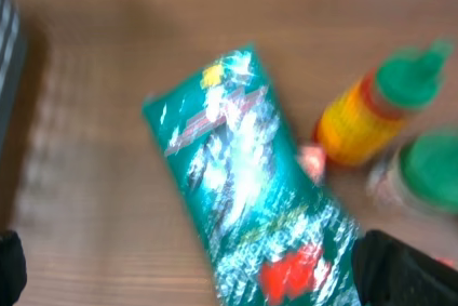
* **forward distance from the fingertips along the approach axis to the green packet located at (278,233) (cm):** 16.5
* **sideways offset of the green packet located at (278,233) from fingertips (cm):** right by 7.4
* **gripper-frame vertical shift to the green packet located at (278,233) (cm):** down by 15.0
